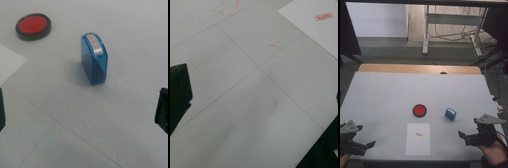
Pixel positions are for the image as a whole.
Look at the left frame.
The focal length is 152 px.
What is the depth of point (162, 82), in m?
0.213
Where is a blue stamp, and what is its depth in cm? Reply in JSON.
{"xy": [94, 59], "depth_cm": 17.8}
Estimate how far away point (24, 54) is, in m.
0.264
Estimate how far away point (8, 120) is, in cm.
19.9
